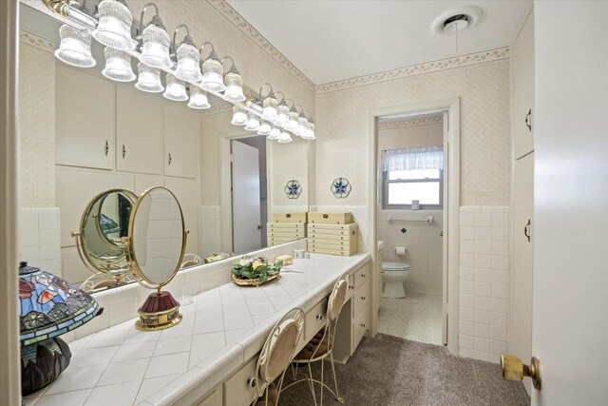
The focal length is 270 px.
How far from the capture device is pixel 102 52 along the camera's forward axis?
3.46ft

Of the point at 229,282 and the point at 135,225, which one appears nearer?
the point at 135,225

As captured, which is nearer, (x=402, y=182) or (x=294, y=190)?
(x=294, y=190)

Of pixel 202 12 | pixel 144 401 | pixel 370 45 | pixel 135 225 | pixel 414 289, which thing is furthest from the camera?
pixel 414 289

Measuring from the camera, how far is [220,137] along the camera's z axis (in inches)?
62.6

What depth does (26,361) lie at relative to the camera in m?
0.64

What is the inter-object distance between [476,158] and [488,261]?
2.67 ft

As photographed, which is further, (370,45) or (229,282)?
(370,45)

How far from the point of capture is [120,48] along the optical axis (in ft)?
3.44

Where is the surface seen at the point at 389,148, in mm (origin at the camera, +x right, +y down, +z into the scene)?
(1223, -770, 3891)

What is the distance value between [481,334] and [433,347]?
1.29 feet

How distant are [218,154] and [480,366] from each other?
7.99 feet

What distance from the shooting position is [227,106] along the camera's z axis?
64.9 inches

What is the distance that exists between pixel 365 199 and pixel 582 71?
2167 mm

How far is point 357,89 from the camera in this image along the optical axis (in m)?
2.59

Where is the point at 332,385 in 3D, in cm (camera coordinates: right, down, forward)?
(19, 123, 184)

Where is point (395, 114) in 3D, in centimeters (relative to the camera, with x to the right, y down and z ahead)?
(83, -80, 247)

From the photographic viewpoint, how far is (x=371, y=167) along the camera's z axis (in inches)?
99.0

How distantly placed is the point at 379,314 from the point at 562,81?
297 cm

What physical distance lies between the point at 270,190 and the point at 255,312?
1206 mm

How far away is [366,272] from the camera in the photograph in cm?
241

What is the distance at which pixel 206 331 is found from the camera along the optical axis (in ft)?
3.24

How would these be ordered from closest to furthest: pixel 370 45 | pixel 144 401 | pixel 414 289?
1. pixel 144 401
2. pixel 370 45
3. pixel 414 289
